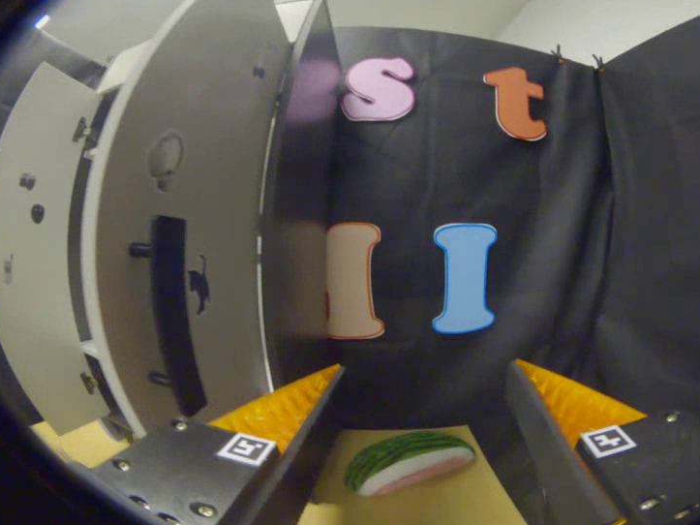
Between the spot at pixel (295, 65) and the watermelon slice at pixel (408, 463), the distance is 31.9 inches.
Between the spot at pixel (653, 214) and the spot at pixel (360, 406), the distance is 39.2 inches.
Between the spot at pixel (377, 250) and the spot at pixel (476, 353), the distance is 16.4 inches.
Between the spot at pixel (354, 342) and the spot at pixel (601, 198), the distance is 33.7 inches.
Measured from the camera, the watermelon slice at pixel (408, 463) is 19.3 inches away.
